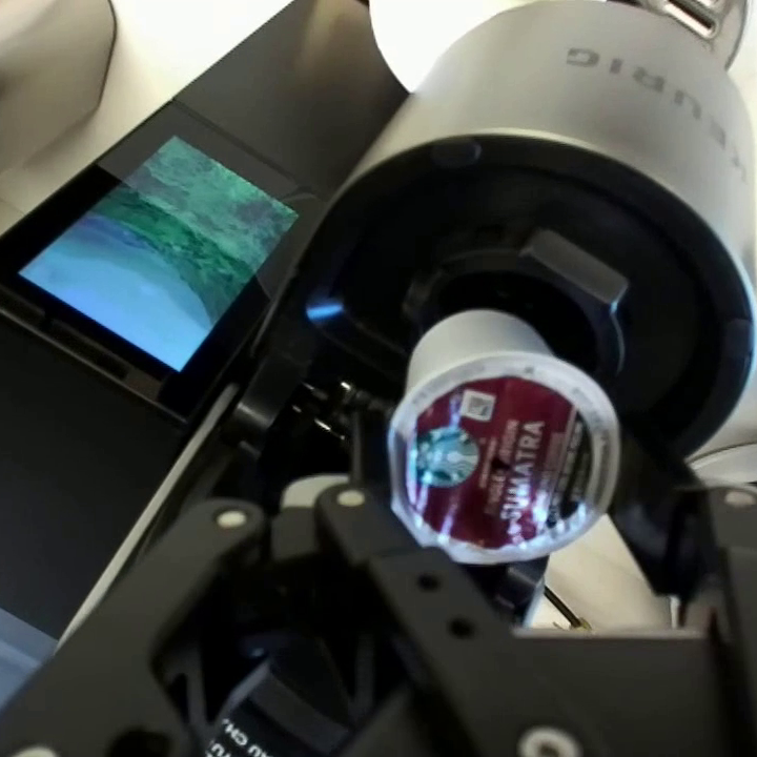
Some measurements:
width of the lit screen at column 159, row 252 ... 6 cm
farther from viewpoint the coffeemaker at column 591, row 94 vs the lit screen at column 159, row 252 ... The lit screen
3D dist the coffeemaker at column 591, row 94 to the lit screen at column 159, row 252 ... 14 cm
